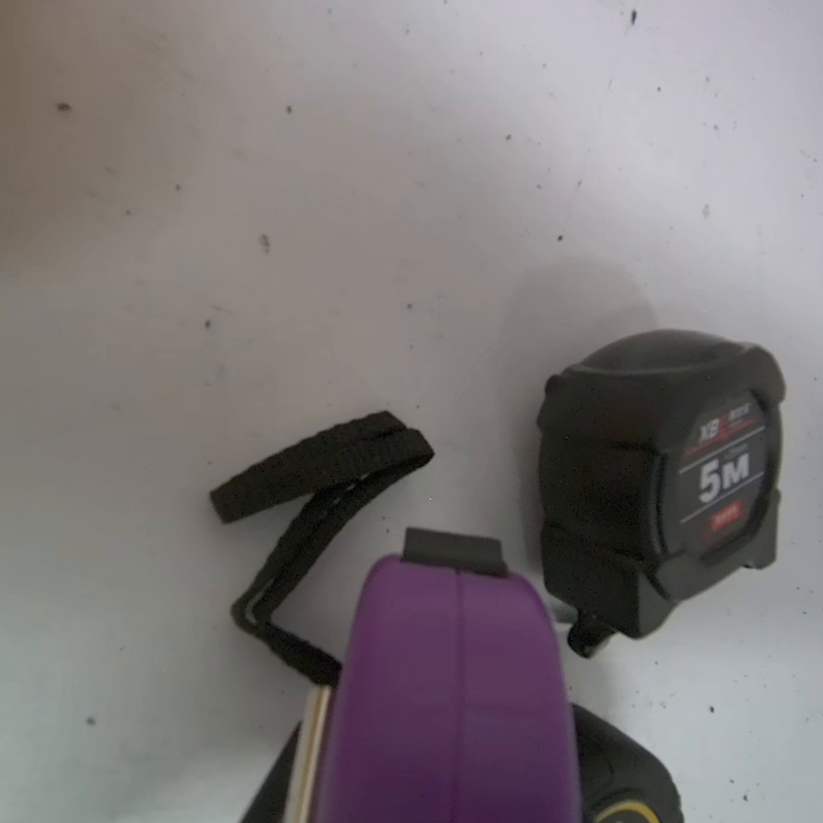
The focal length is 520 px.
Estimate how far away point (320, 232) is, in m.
0.118
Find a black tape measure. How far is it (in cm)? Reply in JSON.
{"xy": [658, 421], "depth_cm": 11.3}
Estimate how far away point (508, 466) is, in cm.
14.7
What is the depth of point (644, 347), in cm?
13.2
